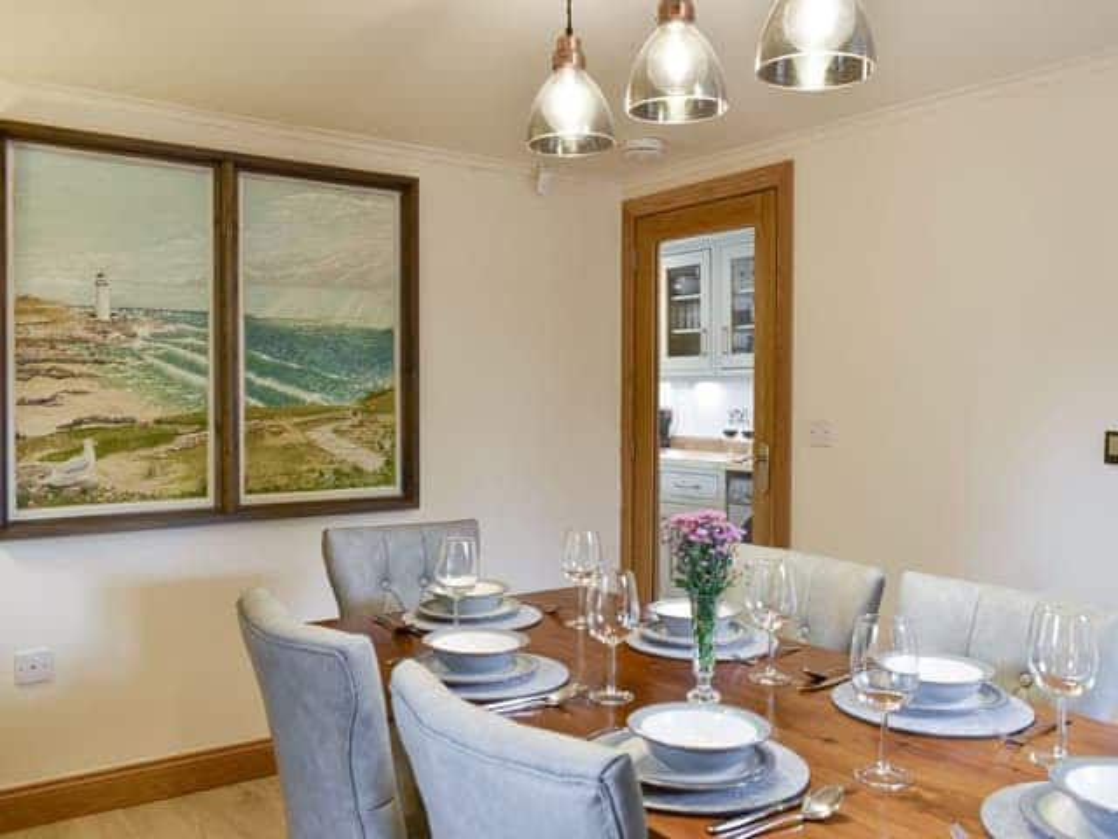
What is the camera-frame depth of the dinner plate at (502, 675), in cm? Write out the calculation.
Edge pixels: (424, 665), (537, 662)
Real size parallel to the image plane ≈ 21.8 cm
Apparent size = sqrt((537 - 424)^2 + (665 - 662)^2) = 113 px
Focal length ≈ 960 px
Distance = focal length * real size / apparent size = 960 * 21.8 / 113 = 185.2 cm
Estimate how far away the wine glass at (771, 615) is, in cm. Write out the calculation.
Edge pixels: (771, 559), (771, 687)
Real size parallel to the image plane ≈ 23.7 cm
Apparent size = 687 - 559 = 128 px
Distance = focal length * real size / apparent size = 960 * 23.7 / 128 = 177.8 cm
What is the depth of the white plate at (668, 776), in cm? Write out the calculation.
Edge pixels: (591, 738), (775, 762)
Real size parallel to the image plane ≈ 25.7 cm
Apparent size = sqrt((775 - 591)^2 + (762 - 738)^2) = 186 px
Distance = focal length * real size / apparent size = 960 * 25.7 / 186 = 132.6 cm
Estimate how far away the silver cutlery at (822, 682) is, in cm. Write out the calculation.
Edge pixels: (800, 689), (850, 677)
Real size parallel to the image plane ≈ 9.8 cm
Apparent size = sqrt((850 - 800)^2 + (689 - 677)^2) = 51 px
Distance = focal length * real size / apparent size = 960 * 9.8 / 51 = 184.5 cm
